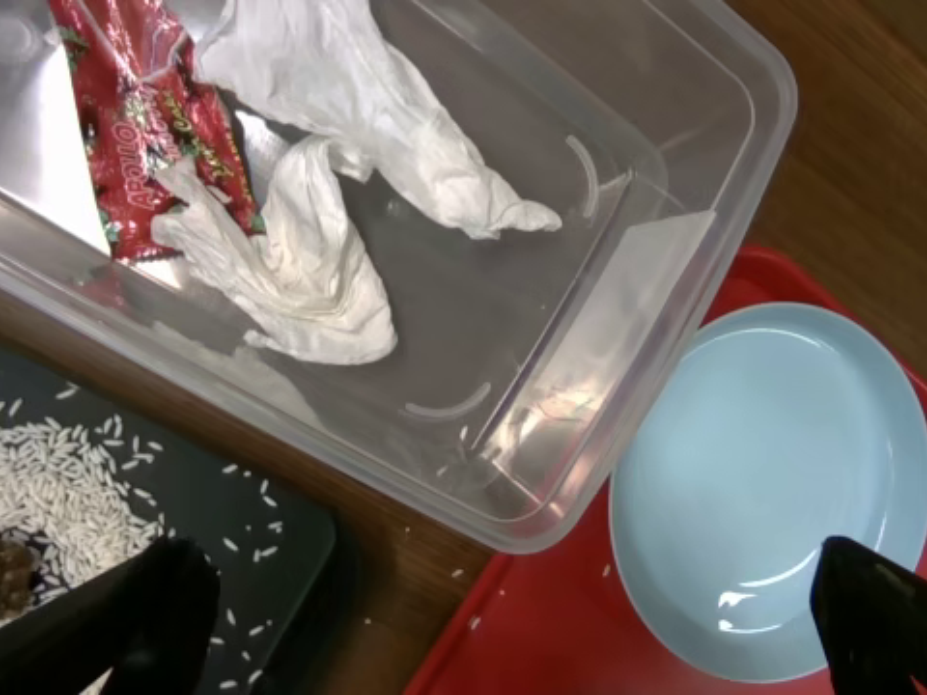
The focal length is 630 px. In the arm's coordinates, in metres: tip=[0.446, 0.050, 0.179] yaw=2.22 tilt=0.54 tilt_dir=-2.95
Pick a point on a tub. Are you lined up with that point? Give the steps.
Tub: at (707, 116)
Going straight down, the gripper lands at: (403, 436)
Offset right in the picture ~ 0.106 m
Offset up in the picture ~ 0.127 m
Picture right, in the arm's axes = (cos(yaw), sin(yaw)) = (cos(2.22), sin(2.22)) = (-0.605, 0.797)
Picture up, in the arm's axes = (-sin(yaw), cos(yaw)) = (-0.797, -0.605)
Move = offset right * picture right + offset up * picture up = 0.106 * (-0.605, 0.797) + 0.127 * (-0.797, -0.605) = (-0.165, 0.008) m
New position = tip + move = (0.446, 0.050) + (-0.165, 0.008) = (0.281, 0.058) m
Distance to move = sqrt((-0.165)**2 + 0.008**2) = 0.165 m
Lined up (within 0.02 m)? 0.165 >= 0.02, so no
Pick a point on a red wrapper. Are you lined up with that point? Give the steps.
Red wrapper: at (145, 116)
Going straight down, the gripper lands at: (403, 436)
Offset right in the picture ~ -0.100 m
Offset up in the picture ~ 0.124 m
Picture right, in the arm's axes = (cos(yaw), sin(yaw)) = (cos(2.22), sin(2.22)) = (-0.605, 0.797)
Picture up, in the arm's axes = (-sin(yaw), cos(yaw)) = (-0.797, -0.605)
Move = offset right * picture right + offset up * picture up = -0.100 * (-0.605, 0.797) + 0.124 * (-0.797, -0.605) = (-0.038, -0.155) m
New position = tip + move = (0.446, 0.050) + (-0.038, -0.155) = (0.408, -0.105) m
Distance to move = sqrt((-0.038)**2 + (-0.155)**2) = 0.160 m
Lined up (within 0.02 m)? 0.160 >= 0.02, so no
